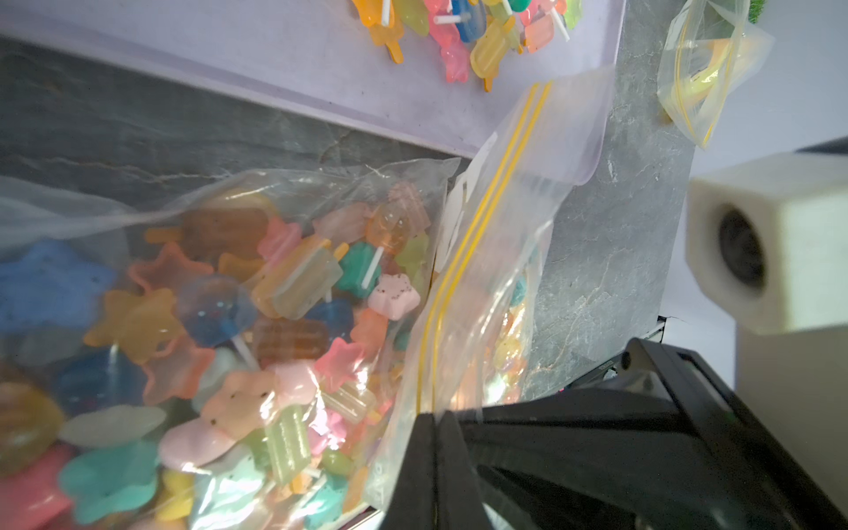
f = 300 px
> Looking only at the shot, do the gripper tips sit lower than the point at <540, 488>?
no
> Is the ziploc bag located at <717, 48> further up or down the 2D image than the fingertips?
up
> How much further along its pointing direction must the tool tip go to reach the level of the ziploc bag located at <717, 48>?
30.3 centimeters
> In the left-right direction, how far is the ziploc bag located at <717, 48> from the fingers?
right: 29.9 centimeters
